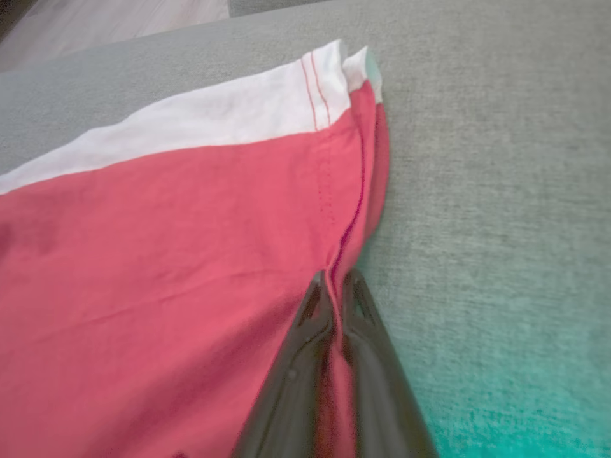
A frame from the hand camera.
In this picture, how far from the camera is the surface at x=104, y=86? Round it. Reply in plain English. The z-distance from the camera to the surface at x=104, y=86 is 21 centimetres.
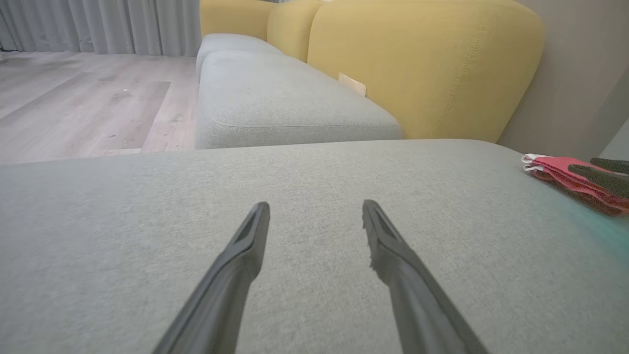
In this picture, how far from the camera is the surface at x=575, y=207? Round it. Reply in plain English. The z-distance from the camera to the surface at x=575, y=207 is 33 centimetres.
